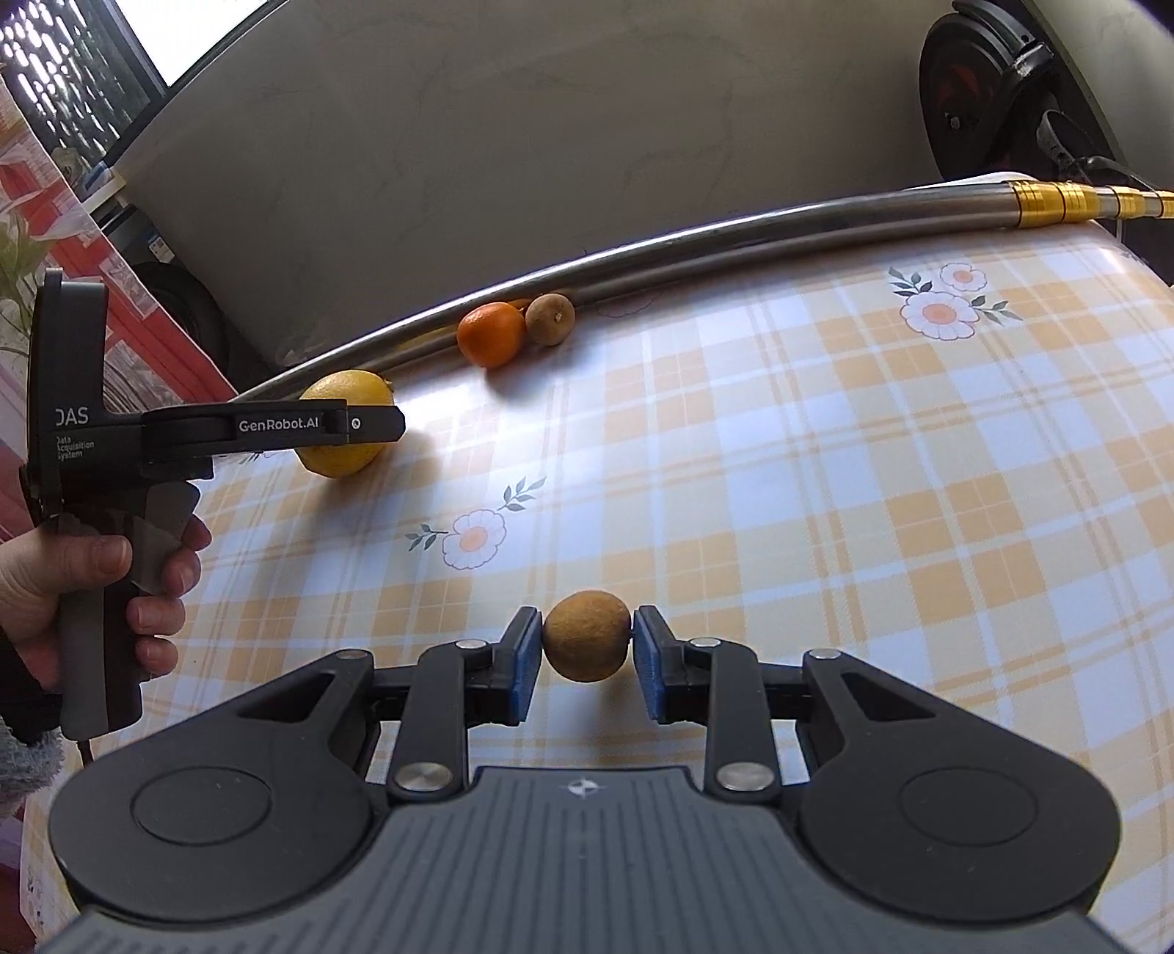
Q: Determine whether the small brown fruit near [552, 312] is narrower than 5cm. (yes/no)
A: Yes
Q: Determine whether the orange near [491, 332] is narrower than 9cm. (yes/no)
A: Yes
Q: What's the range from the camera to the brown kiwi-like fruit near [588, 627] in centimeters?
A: 13.2cm
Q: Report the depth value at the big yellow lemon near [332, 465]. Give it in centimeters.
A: 27.0cm
